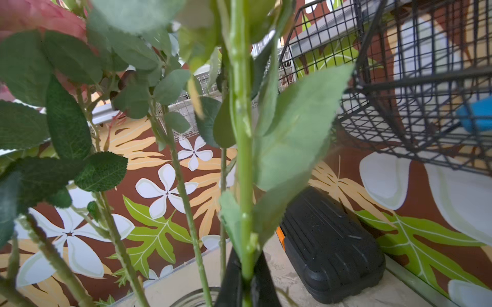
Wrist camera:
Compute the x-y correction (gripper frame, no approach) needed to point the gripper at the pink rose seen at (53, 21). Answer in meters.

0.146 m left, then 0.113 m up

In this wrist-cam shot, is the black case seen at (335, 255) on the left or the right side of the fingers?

right

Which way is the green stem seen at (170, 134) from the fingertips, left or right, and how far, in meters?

0.073 m left

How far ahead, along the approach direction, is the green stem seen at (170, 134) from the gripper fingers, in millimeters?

92 mm

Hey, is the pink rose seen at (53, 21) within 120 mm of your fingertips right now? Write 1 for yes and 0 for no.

0

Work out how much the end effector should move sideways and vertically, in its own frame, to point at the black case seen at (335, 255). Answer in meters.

0.149 m right, then 0.181 m down

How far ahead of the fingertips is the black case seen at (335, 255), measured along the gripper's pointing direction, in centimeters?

12.4 cm

